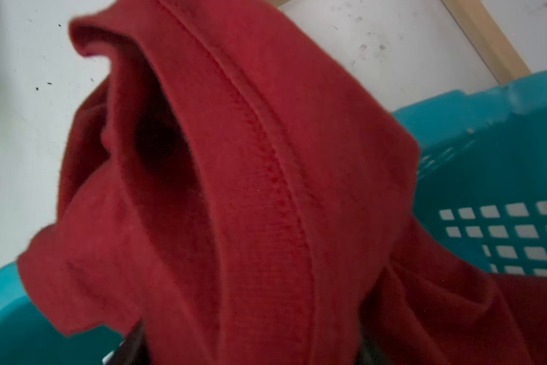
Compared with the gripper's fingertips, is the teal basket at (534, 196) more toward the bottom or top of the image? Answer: top
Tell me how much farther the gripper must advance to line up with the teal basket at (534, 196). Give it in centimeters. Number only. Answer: 5.4
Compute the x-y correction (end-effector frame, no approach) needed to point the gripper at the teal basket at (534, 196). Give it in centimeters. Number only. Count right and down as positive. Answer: 13.6, -1.4
